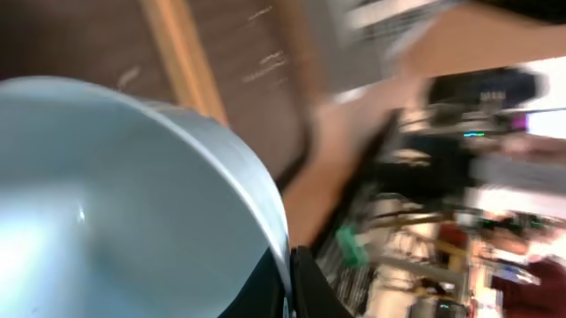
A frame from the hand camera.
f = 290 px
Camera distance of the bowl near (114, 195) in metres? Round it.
0.14 m
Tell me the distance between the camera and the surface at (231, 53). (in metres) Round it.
0.27 m
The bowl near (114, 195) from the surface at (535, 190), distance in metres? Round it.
0.43 m
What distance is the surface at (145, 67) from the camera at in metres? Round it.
0.21 m
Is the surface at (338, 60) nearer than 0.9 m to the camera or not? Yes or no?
yes
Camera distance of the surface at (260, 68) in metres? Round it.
0.30 m
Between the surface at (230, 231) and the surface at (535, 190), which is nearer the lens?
the surface at (230, 231)
